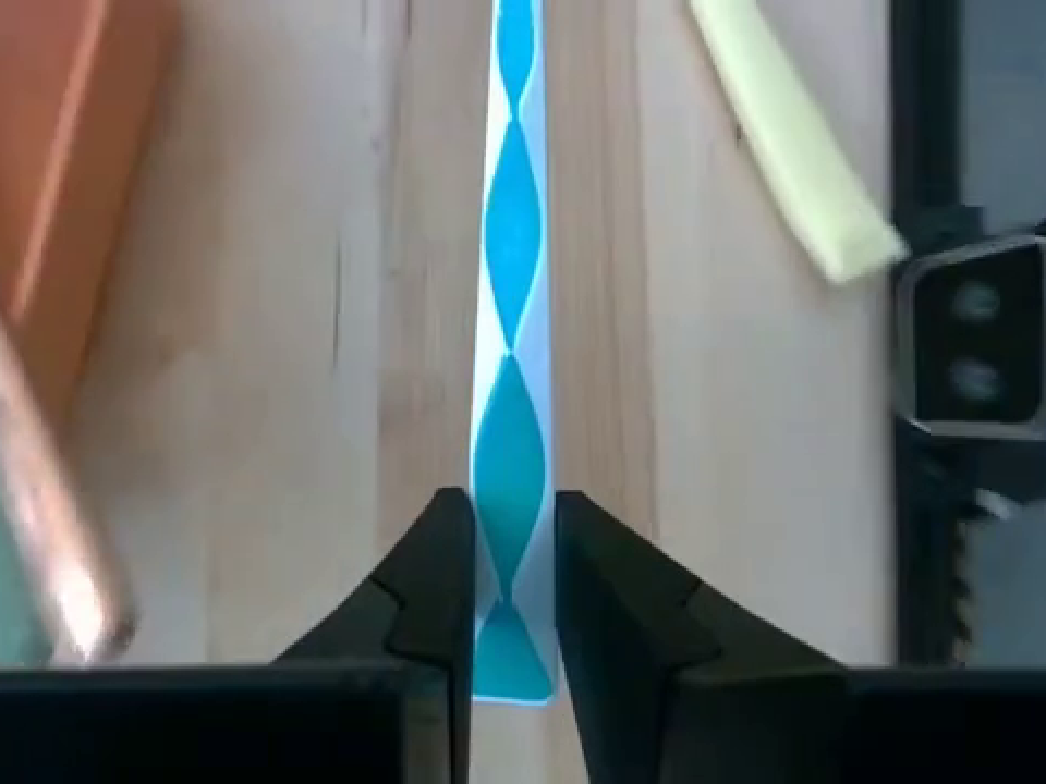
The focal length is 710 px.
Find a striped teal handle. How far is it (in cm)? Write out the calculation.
Pixel: (513, 434)
Opposite edges: (476, 352), (548, 351)
Apparent size = √((548 - 476)² + (352 - 351)²) = 72 px
Physical size ≈ 1.0 cm
Distance = focal length · physical size / apparent size = 710 · 1.0 / 72 = 9.9 cm
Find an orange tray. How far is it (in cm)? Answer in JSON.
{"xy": [38, 205], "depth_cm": 14.1}
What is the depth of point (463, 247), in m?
0.187
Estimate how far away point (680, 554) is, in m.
0.187
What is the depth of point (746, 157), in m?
0.187
